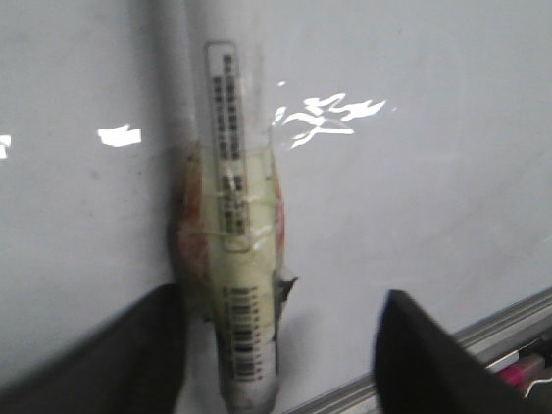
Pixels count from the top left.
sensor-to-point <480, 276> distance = 19.0 centimetres
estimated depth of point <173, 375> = 9.2 centimetres
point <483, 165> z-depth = 17.3 centimetres
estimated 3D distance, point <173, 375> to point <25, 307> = 3.6 centimetres
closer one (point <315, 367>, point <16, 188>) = Point <16, 188>
